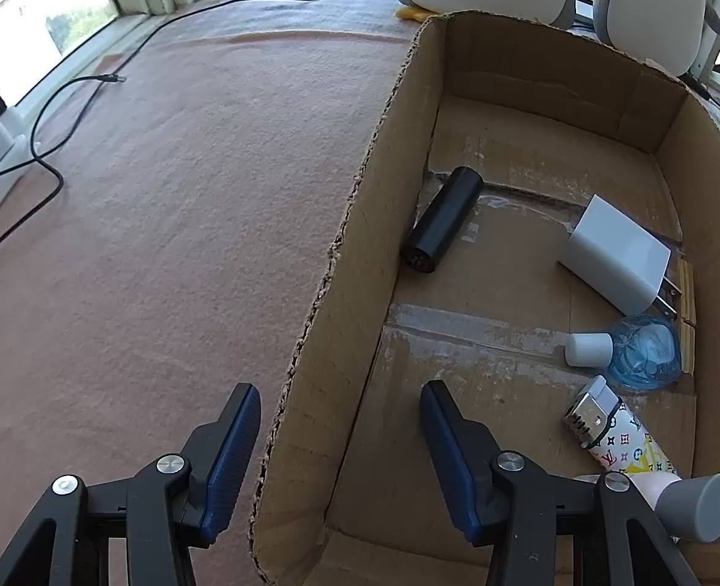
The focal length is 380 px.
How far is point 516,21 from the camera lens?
0.157m

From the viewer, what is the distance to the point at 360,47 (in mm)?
256

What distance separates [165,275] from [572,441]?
0.193 m

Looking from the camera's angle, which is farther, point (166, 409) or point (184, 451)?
point (166, 409)

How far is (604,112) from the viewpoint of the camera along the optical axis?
0.593ft

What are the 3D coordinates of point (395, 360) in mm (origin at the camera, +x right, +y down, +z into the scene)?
(13, 25, 137)

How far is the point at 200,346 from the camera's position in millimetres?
149

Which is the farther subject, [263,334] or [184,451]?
[263,334]

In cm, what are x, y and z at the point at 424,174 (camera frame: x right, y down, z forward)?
(3.2, -5.8, 17.8)

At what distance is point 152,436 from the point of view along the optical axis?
0.131 m

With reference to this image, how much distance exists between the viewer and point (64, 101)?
28.1 centimetres

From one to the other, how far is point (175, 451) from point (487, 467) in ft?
0.388

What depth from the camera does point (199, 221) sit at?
0.181 meters

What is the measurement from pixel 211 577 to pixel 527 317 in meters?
0.163

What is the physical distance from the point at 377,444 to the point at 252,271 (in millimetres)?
92

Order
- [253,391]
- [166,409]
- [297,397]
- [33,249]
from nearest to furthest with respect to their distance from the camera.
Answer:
[297,397]
[253,391]
[166,409]
[33,249]

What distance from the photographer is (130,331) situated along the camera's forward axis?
0.154m

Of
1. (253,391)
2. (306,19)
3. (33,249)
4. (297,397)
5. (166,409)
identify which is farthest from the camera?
(306,19)

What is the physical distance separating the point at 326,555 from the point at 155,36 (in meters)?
0.518

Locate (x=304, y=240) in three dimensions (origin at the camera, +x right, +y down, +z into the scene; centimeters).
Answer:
(-2.5, -2.4, 17.0)

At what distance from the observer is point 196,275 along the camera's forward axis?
0.166 meters

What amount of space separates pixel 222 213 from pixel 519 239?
0.146m

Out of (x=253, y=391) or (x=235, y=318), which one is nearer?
(x=253, y=391)
